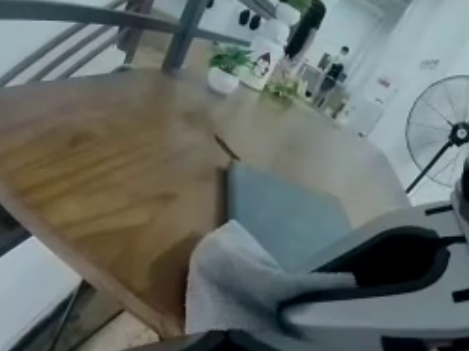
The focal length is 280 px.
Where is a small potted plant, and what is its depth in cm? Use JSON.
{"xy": [231, 59], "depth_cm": 49.5}
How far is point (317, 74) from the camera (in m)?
3.803
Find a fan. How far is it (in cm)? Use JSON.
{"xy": [460, 115], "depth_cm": 167.5}
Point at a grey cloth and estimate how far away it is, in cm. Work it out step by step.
Pixel: (239, 286)
Opposite edges: (190, 277), (351, 277)
Size in the image = 351 - 190 = 161 px
Actual size ≈ 8.8 cm
Distance = focal length × actual size / size in the image = 280 × 8.8 / 161 = 15.3 cm
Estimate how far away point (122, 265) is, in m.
0.161
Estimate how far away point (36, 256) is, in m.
0.717
